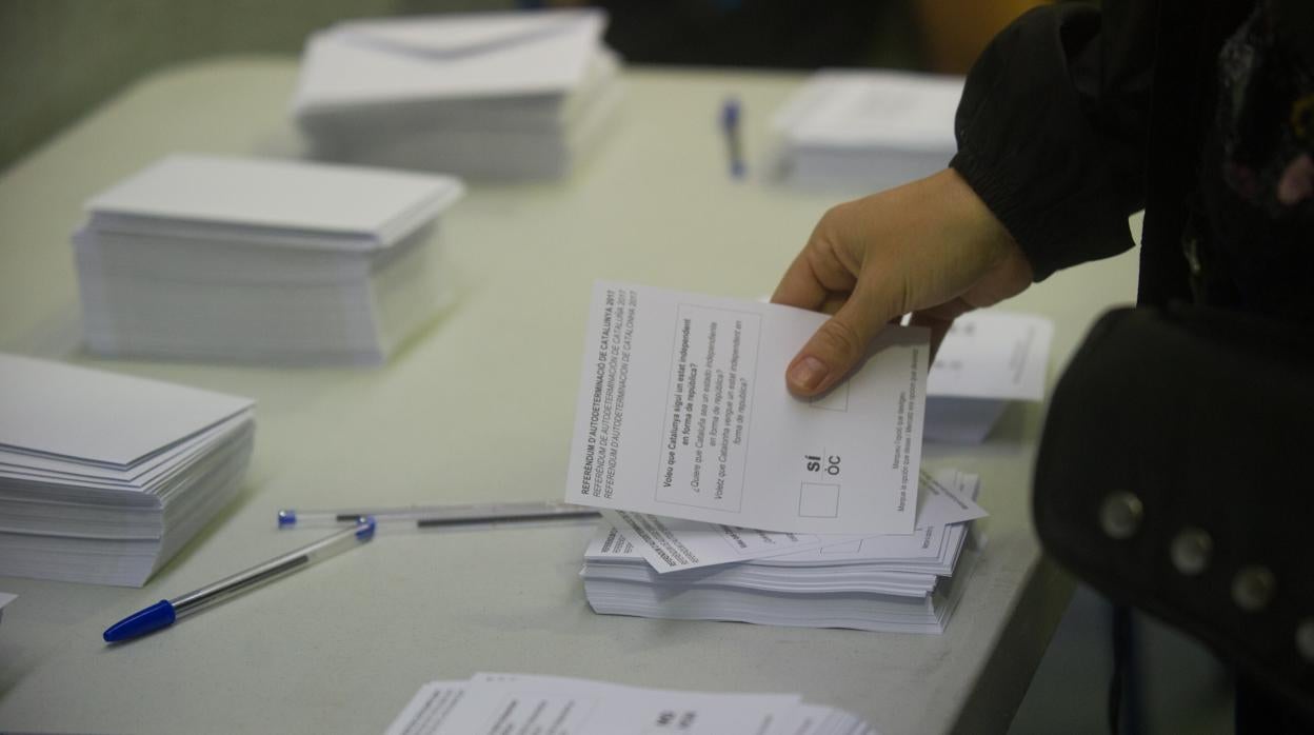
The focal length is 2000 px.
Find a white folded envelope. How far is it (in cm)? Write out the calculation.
Pixel: (446, 59)
Opposite edges: (302, 75), (599, 41)
Apparent size = √((599 - 302)² + (75 - 41)²) = 299 px
Physical size ≈ 19.0 cm
Distance = focal length · physical size / apparent size = 2000 · 19.0 / 299 = 127.1 cm
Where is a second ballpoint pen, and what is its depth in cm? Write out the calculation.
Pixel: (441, 514)
Opposite edges: (279, 519), (597, 512)
Apparent size = √((597 - 279)² + (519 - 512)²) = 318 px
Physical size ≈ 13.9 cm
Distance = focal length · physical size / apparent size = 2000 · 13.9 / 318 = 87.4 cm
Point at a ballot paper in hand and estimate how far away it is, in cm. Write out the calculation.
Pixel: (740, 417)
Opposite edges: (579, 385), (918, 454)
Apparent size = √((918 - 579)² + (454 - 385)²) = 346 px
Physical size ≈ 14.2 cm
Distance = focal length · physical size / apparent size = 2000 · 14.2 / 346 = 82.1 cm
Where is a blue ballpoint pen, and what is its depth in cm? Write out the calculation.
Pixel: (237, 584)
Opposite edges: (105, 636), (374, 527)
Apparent size = √((374 - 105)² + (636 - 527)²) = 290 px
Physical size ≈ 12.0 cm
Distance = focal length · physical size / apparent size = 2000 · 12.0 / 290 = 82.8 cm
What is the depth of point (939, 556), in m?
0.79
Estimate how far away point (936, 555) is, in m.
0.79
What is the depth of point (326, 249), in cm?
99.7
